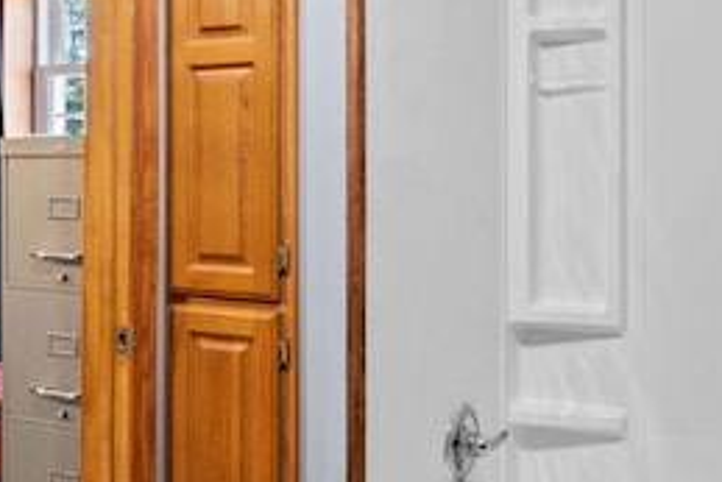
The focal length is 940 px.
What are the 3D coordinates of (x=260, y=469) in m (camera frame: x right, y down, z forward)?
(-0.17, 0.40, 1.73)

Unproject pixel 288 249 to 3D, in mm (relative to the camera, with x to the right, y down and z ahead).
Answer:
(-123, 11, 1698)

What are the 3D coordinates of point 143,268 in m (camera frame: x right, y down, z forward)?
(-0.39, 0.05, 1.77)

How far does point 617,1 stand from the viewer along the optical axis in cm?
212

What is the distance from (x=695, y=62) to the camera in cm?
208

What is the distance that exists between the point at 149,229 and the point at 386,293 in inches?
17.6

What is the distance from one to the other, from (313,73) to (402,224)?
1.13ft

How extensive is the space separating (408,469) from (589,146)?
88 cm

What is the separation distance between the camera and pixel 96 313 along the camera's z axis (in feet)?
5.91

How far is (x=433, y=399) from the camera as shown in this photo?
6.47 ft

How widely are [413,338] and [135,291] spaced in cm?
53

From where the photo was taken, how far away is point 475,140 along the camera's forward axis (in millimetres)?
2079

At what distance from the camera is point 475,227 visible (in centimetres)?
210

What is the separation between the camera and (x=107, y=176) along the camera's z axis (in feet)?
5.77

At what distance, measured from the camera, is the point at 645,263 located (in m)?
2.18

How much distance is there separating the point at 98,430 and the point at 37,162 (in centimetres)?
85

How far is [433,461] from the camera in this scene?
6.47 feet
